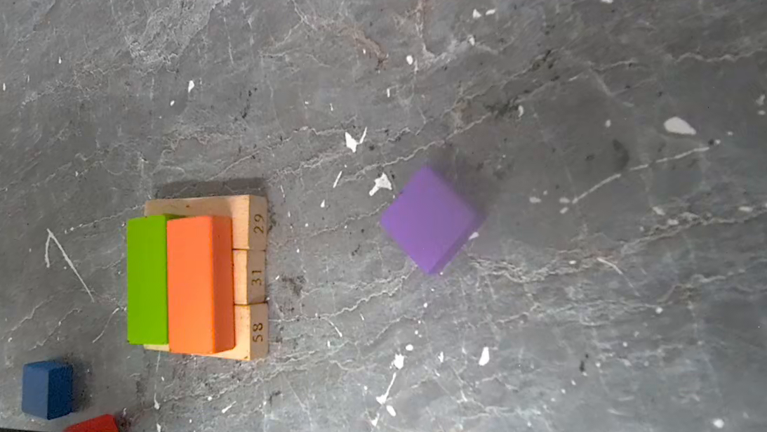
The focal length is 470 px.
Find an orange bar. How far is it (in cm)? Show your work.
Location: (198, 237)
Edge pixels: (167, 285), (233, 284)
Apparent size = √((233 − 167)² + (285 − 284)²) = 66 px
Actual size ≈ 3.3 cm
Distance = focal length × actual size ÷ apparent size = 470 × 3.3 ÷ 66 = 23.5 cm
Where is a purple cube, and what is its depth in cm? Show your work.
Location: (431, 222)
Edge pixels: (400, 194), (460, 249)
Apparent size = √((460 − 400)² + (249 − 194)²) = 81 px
Actual size ≈ 3.1 cm
Distance = focal length × actual size ÷ apparent size = 470 × 3.1 ÷ 81 = 18.0 cm
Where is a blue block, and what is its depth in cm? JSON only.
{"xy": [48, 377], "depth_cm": 29.5}
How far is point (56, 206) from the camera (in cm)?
32.3
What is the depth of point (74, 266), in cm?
31.1
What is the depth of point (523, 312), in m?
0.179
